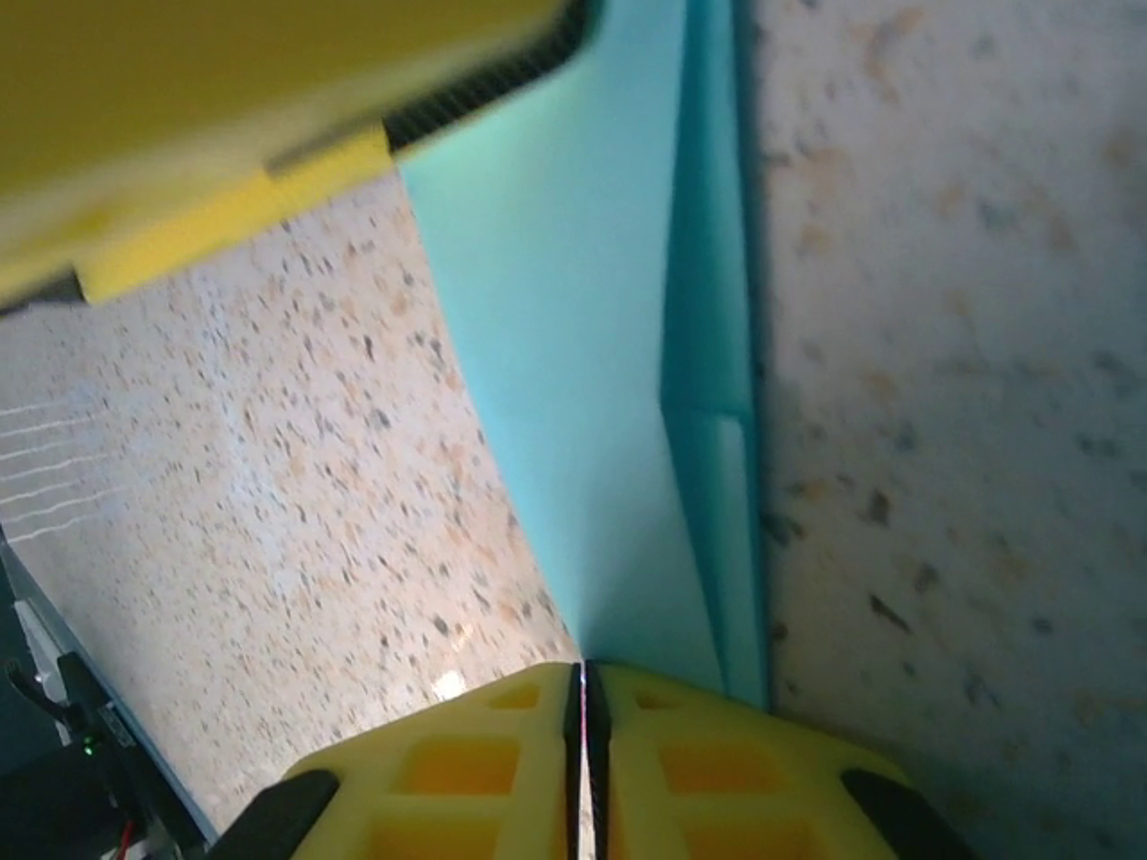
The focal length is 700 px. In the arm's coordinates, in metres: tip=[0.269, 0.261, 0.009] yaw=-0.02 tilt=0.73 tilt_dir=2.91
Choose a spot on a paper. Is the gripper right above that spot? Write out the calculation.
Paper: pixel (579, 210)
Going straight down, the gripper lands at: (602, 685)
Error right in the image: about 0.001 m
Error up in the image: about 0.062 m
Image right, in the arm's axes = (cos(yaw), sin(yaw)) = (cos(-0.02), sin(-0.02)) = (1.000, -0.020)
Image up, in the arm's axes = (-sin(yaw), cos(yaw)) = (0.020, 1.000)
Move = error right * image right + error up * image up = 0.001 * (1.000, -0.020) + 0.062 * (0.020, 1.000) = (0.002, 0.062) m
New position = tip + move = (0.269, 0.261) + (0.002, 0.062) = (0.271, 0.323) m
Distance to move = sqrt(0.002^2 + 0.062^2) = 0.062 m
Lined up (within 0.02 m)? 0.062 >= 0.02, so no
